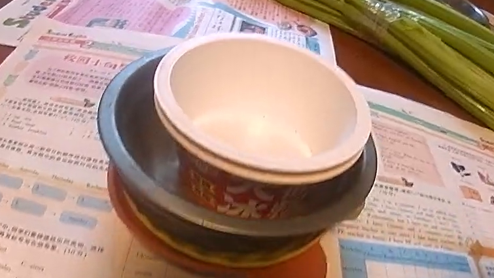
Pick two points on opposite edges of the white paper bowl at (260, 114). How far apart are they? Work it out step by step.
Real size ≈ 10.5 cm
Edge pixels: (154, 75), (366, 142)
Apparent size = √((366 - 154)² + (142 - 75)²) = 222 px
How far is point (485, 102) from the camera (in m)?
0.392
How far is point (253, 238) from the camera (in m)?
0.176
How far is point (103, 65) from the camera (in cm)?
32.2
